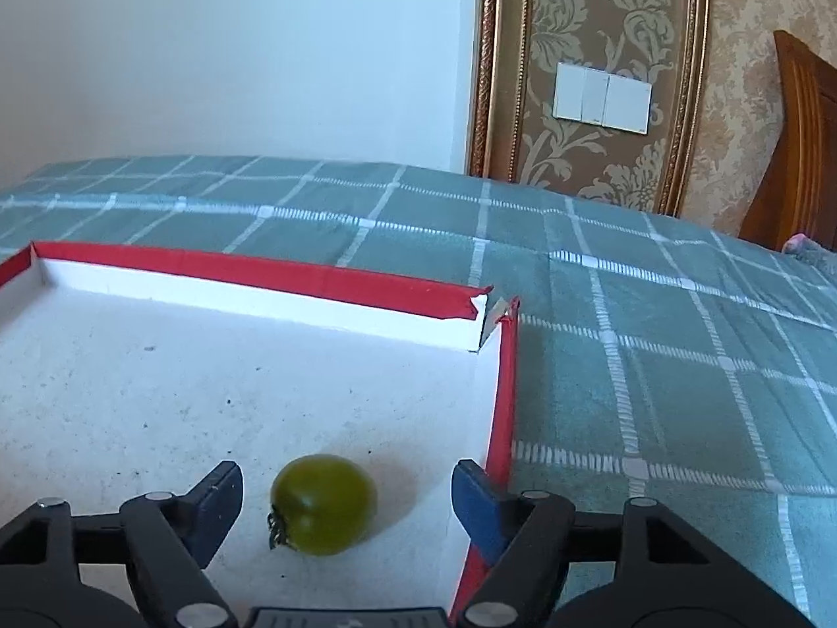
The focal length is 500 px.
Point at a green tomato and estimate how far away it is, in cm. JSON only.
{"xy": [323, 505], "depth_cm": 15.0}
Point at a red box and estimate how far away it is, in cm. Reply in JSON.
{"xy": [248, 274], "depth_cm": 26.9}
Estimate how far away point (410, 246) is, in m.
0.362
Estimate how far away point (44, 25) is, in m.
0.607
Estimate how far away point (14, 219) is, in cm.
44.1
